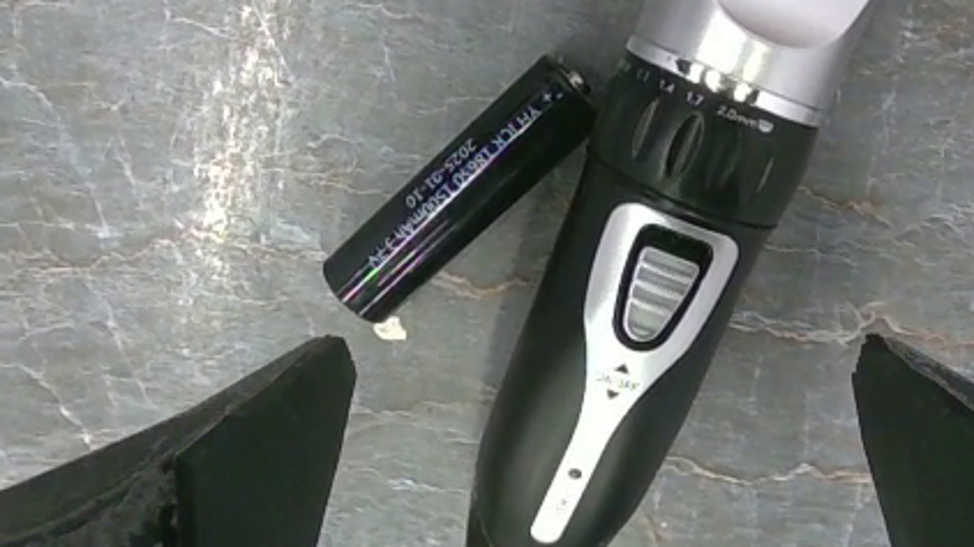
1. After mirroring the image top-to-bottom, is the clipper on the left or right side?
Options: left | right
right
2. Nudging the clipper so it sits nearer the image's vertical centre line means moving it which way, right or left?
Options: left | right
left
